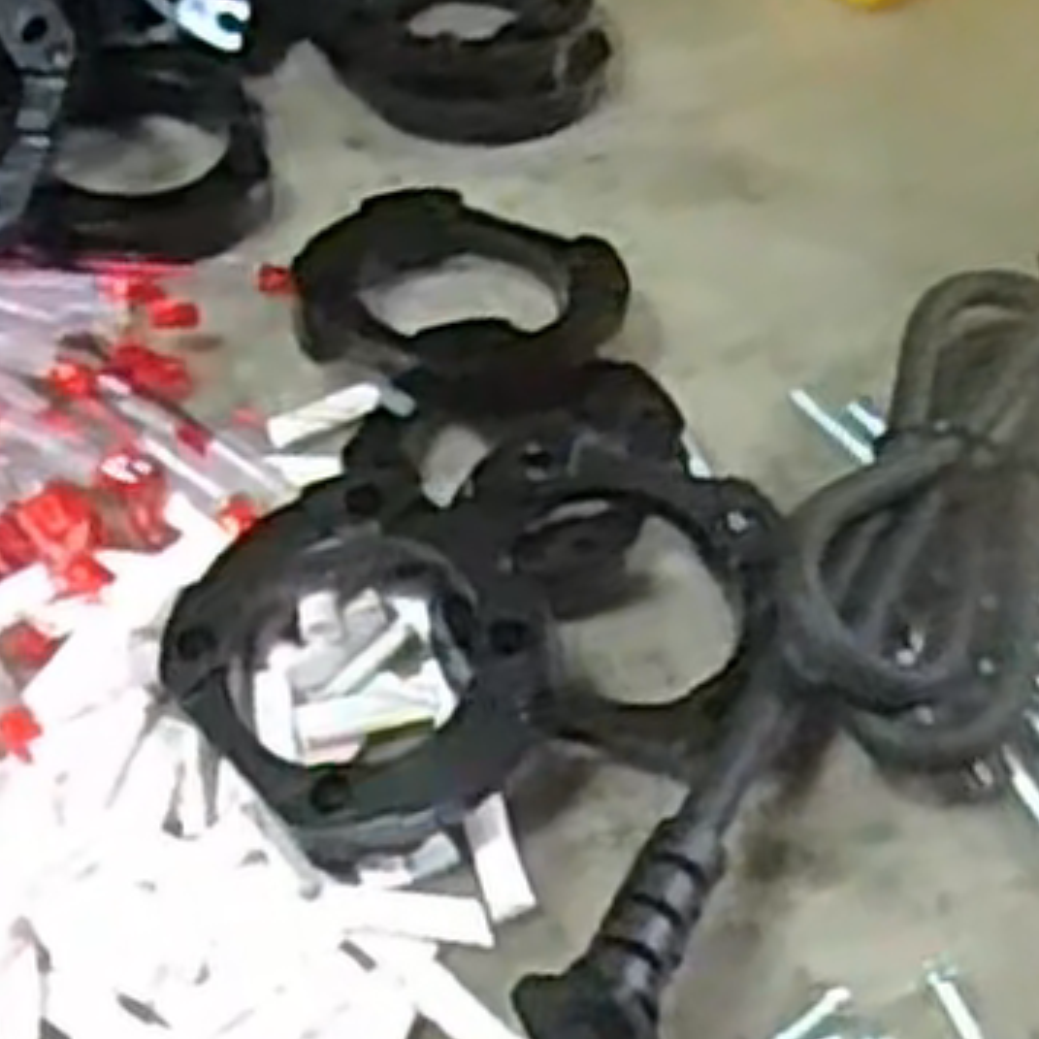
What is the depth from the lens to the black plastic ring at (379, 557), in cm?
31.4
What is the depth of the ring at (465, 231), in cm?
37.4
